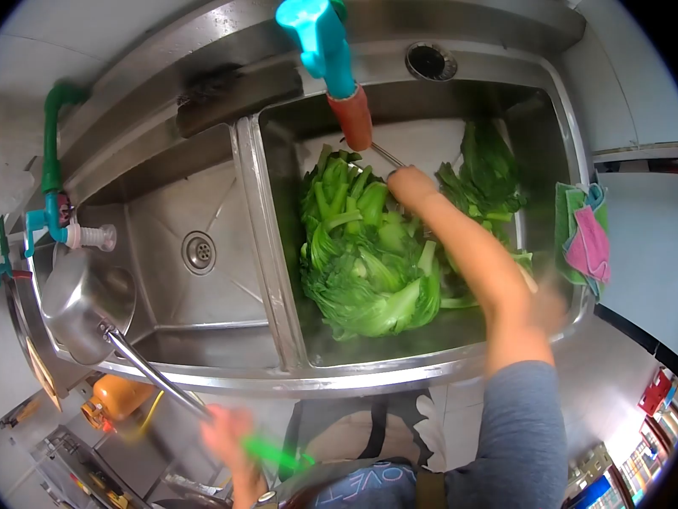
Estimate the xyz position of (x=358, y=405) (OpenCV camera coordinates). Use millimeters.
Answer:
(48, 336, 512)

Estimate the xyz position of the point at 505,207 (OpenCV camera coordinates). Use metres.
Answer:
(0.381, -0.109, 0.500)

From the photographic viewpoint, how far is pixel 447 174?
50.2 centimetres

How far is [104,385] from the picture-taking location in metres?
1.002

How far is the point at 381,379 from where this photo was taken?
15.02 inches

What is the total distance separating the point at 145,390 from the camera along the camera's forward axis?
1259 millimetres

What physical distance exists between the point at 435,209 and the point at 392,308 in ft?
0.560

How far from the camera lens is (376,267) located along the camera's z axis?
1.443 ft

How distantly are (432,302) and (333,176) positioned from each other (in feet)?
0.979

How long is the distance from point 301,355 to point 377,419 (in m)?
0.215

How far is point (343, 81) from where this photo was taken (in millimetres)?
134

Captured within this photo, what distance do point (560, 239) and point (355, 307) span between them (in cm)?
42.0

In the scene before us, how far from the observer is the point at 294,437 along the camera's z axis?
484 mm

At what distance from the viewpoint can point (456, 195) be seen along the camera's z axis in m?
0.500

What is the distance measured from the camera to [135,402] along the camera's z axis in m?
1.156

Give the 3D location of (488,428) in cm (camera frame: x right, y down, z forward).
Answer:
(13.3, 14.8, 15.9)
